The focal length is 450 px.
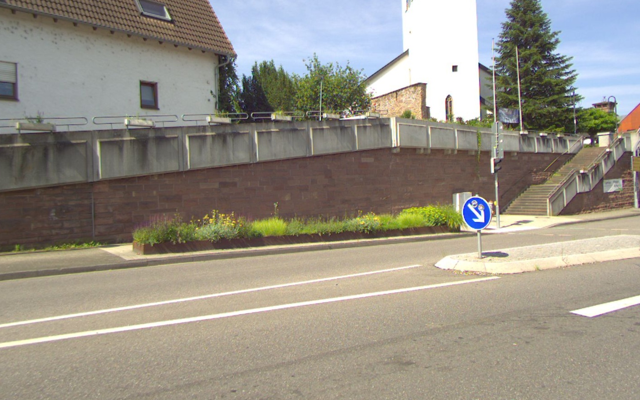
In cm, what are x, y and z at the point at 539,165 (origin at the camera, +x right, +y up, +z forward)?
(1483, 229, 3129)

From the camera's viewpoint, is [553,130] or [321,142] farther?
[553,130]

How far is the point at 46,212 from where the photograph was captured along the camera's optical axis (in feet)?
34.0

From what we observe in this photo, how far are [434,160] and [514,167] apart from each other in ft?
29.7

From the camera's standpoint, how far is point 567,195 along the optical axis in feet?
89.1

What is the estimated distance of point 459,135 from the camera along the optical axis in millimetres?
23703

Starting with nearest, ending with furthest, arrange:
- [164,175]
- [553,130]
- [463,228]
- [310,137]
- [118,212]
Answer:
[118,212] < [164,175] < [310,137] < [463,228] < [553,130]

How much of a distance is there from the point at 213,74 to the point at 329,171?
666cm

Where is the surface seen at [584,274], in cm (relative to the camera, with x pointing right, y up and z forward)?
(438, -118, 779)

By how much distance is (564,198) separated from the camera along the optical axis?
88.1 feet

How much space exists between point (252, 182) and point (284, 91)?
993 centimetres

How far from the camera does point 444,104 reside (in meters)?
44.8

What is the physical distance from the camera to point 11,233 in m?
9.84

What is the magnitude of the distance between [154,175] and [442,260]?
26.3 feet

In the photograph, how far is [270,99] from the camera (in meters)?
23.0

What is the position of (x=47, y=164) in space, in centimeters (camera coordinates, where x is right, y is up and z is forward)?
(-646, 80, 1019)

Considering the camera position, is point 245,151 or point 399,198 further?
point 399,198

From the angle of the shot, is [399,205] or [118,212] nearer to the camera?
[118,212]

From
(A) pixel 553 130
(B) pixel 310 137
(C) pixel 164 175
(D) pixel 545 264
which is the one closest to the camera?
(D) pixel 545 264

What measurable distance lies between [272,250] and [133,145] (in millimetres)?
4658

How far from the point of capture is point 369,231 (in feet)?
47.4

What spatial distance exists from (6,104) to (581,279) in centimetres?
1550

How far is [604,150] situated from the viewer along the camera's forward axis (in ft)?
102
